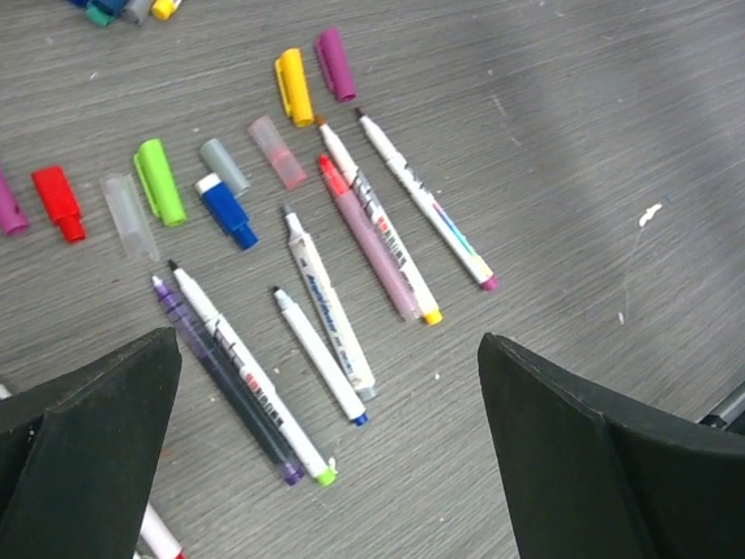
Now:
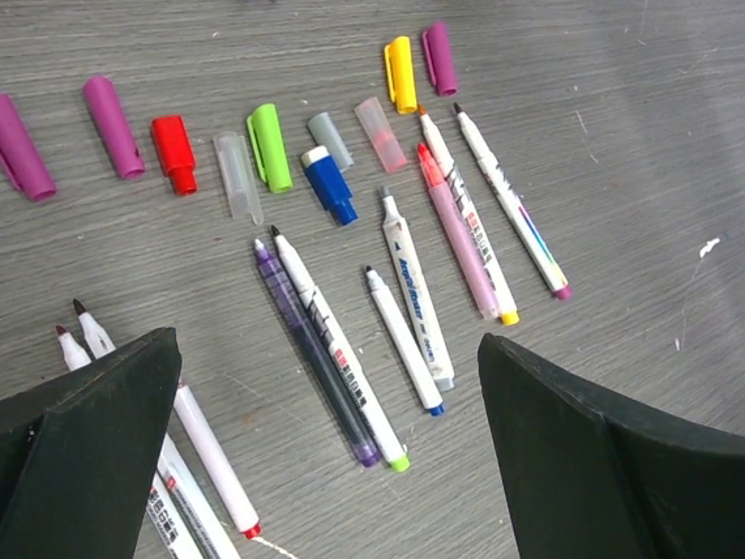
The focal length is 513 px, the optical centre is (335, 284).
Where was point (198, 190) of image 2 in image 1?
[89, 235]
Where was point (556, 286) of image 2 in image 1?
[481, 278]
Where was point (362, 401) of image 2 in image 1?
[278, 422]
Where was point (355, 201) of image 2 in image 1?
[257, 223]
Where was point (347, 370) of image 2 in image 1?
[260, 393]
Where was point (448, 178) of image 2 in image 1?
[353, 185]
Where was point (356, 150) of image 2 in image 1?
[255, 171]
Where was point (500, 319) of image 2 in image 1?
[423, 319]
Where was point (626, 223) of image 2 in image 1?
[557, 203]
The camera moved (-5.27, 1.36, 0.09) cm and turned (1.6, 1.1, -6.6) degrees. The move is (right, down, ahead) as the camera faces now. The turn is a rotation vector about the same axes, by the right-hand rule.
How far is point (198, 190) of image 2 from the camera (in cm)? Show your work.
Same point in image 1: (89, 235)
Lens distortion: small
Without the rotation = (89, 235) rotated by (-1.6, -1.1, 6.6) degrees = (84, 220)
Parallax in x = 84 - 198 = -114 px
Pixels from centre = 84 - 335 = -251 px
Depth = (focal length * move right - pixels from centre * move ahead) / parallax = (513 * (-5.27) - (-251) * 0.09) / (-114) = (-2703.51 - (-22.59)) / (-114) = -2680.92 / (-114) = 23.5 cm
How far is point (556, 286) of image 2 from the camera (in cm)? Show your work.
Same point in image 1: (481, 278)
Lens distortion: small
Without the rotation = (481, 278) rotated by (-1.6, -1.1, 6.6) degrees = (469, 308)
Parallax in x = 469 - 556 = -87 px
Pixels from centre = 469 - 335 = 134 px
Depth = (focal length * move right - pixels from centre * move ahead) / parallax = (513 * (-5.27) - 134 * 0.09) / (-87) = (-2703.51 - 12.06) / (-87) = -2715.57 / (-87) = 31.2 cm
